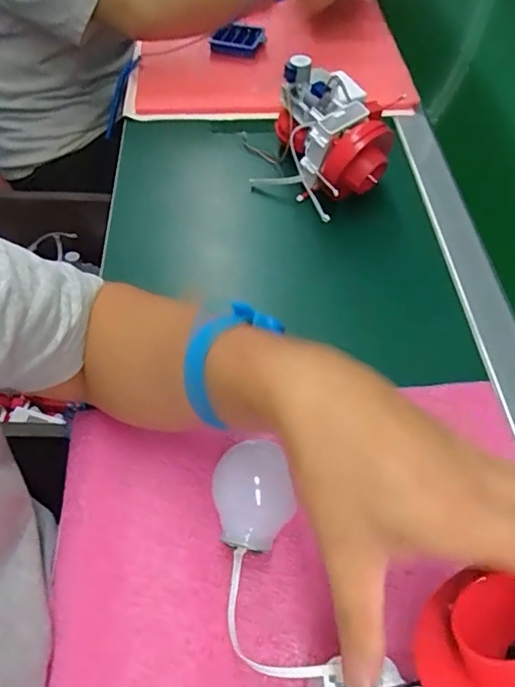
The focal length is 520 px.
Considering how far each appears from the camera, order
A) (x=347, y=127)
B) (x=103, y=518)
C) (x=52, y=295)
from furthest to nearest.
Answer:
(x=347, y=127), (x=103, y=518), (x=52, y=295)

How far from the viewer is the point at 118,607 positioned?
13.06 inches

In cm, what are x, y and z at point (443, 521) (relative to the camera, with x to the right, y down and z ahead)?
(6.9, 6.6, 19.4)

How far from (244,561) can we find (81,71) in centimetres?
72.3

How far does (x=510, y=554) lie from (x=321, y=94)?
0.464 m

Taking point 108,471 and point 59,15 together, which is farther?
point 59,15

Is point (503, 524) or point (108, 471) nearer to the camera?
point (503, 524)

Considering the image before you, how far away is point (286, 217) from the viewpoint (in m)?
0.589

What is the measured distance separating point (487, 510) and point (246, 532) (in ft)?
0.548

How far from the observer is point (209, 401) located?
10.66 inches

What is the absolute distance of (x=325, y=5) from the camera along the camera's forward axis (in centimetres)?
73.1

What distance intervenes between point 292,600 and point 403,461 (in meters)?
0.181

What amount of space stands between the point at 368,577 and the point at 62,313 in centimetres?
23.1

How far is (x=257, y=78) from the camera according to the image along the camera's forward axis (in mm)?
693

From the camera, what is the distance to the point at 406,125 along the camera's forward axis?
671 millimetres

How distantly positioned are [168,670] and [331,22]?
31.42 inches

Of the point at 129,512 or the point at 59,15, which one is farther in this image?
the point at 59,15

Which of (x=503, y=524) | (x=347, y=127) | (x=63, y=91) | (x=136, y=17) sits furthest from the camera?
(x=63, y=91)

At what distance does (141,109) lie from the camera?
679mm

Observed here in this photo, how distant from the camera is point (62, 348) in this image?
1.056 feet

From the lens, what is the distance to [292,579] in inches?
13.47

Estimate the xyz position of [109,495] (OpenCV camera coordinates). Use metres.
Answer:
(-0.106, 0.109, 0.373)

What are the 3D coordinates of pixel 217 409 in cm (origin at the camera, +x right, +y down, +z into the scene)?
(-2.1, 3.4, 26.9)
